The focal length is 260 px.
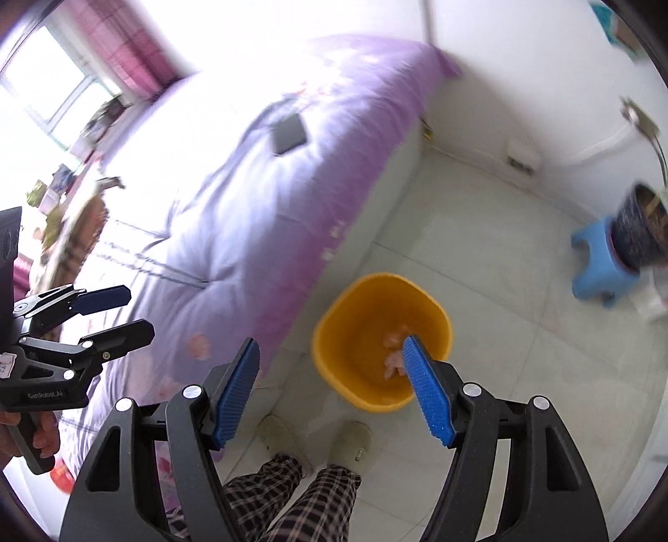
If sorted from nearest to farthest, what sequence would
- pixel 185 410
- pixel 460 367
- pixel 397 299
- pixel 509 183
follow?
pixel 185 410, pixel 397 299, pixel 460 367, pixel 509 183

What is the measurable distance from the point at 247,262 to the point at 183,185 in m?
0.41

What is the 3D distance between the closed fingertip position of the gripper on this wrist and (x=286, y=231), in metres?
0.31

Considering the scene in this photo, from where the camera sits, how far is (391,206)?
2.872ft

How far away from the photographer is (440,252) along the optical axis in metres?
0.81

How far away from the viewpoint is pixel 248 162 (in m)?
0.51

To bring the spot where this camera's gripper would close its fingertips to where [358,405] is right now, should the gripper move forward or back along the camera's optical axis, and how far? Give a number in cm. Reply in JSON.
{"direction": "forward", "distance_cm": 24.4}

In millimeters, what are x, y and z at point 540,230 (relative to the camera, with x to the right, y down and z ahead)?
(786, -168, 733)

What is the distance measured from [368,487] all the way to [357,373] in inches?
17.04

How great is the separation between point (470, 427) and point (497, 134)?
3.337 feet

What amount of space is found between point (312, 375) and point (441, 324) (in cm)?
50.0

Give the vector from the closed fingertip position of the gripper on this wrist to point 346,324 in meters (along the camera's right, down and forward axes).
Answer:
(0.027, 0.072, 0.416)

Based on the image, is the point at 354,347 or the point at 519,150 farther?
the point at 519,150

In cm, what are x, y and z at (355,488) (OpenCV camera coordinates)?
(6.0, 58.3, 51.6)

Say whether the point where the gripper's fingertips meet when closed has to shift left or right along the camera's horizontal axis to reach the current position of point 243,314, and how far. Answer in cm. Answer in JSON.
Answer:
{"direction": "left", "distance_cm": 14.5}

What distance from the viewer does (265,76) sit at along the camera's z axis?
2.326 feet

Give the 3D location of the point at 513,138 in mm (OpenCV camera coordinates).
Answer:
(650, -492, 660)

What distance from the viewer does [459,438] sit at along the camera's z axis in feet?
0.20

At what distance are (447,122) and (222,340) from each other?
3.347ft

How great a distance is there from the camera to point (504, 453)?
519 mm

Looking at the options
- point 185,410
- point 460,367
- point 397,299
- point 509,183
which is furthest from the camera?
point 509,183

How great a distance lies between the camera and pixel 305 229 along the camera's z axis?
42.8 centimetres

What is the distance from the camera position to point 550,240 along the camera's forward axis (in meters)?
0.71

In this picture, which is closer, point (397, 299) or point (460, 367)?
point (397, 299)

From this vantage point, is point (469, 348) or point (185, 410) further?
point (469, 348)

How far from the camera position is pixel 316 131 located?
469 millimetres

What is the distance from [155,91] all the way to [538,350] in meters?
2.56
